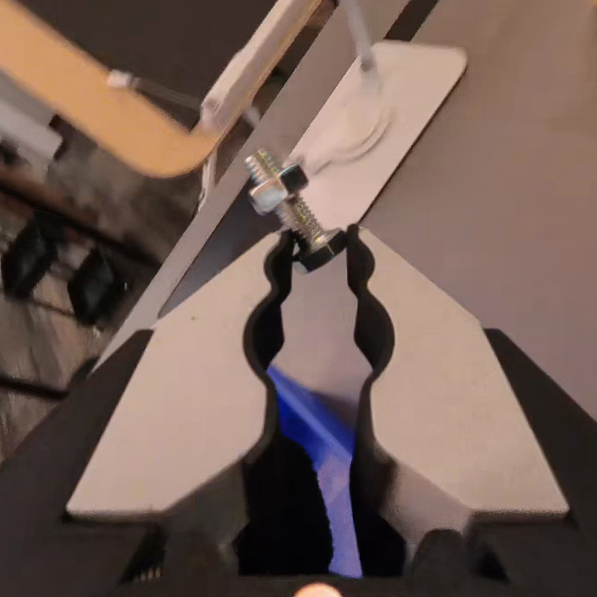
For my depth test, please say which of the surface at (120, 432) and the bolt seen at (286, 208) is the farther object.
the bolt seen at (286, 208)
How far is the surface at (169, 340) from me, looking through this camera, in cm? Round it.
approximately 9 centimetres
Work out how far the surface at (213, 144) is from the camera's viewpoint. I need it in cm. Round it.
approximately 40 centimetres
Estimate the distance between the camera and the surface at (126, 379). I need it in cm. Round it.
approximately 8 centimetres
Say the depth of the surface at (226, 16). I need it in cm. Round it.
approximately 39 centimetres
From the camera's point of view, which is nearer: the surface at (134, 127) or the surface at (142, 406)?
the surface at (142, 406)
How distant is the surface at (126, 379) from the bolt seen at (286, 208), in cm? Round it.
approximately 7 centimetres
